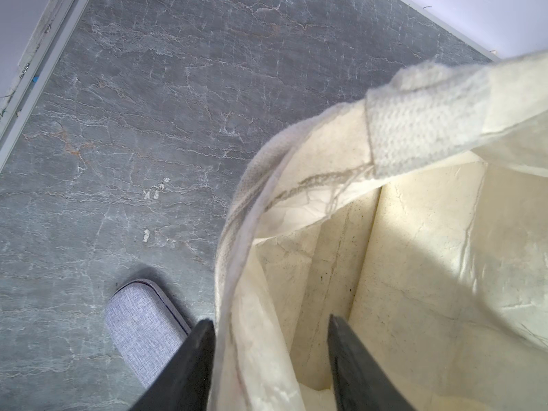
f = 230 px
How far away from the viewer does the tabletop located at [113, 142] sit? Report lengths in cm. 27.6 cm.
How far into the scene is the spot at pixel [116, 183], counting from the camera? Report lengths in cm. 27.4 cm.
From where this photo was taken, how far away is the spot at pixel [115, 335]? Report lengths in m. 0.243 m.
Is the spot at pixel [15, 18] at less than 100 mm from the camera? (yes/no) No.
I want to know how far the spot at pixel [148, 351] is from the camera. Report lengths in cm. 24.6 cm.
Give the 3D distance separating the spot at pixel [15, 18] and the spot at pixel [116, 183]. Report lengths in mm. 226 mm.
